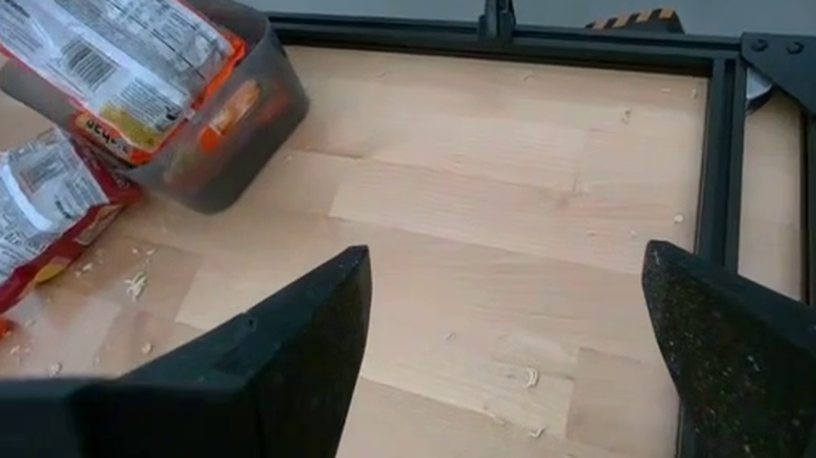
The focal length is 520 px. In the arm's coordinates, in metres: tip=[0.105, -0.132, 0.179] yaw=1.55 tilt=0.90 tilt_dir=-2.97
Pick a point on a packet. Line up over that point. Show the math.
Packet: at (52, 198)
Going straight down, the gripper lands at: (567, 398)
Error right in the picture ≈ -0.349 m
Error up in the picture ≈ 0.137 m
Picture right, in the arm's axes = (cos(yaw), sin(yaw)) = (cos(1.55), sin(1.55)) = (0.021, 1.000)
Picture up, in the arm's axes = (-sin(yaw), cos(yaw)) = (-1.000, 0.021)
Move = error right × picture right + error up × picture up = -0.349 × (0.021, 1.000) + 0.137 × (-1.000, 0.021) = (-0.144, -0.346) m
Goal = tip + move = (0.105, -0.132) + (-0.144, -0.346) = (-0.039, -0.478) m
Length of the move = √((-0.144)² + (-0.346)²) = 0.375 m
Lined up before moving (within 0.02 m)? 0.375 ≥ 0.02, so no
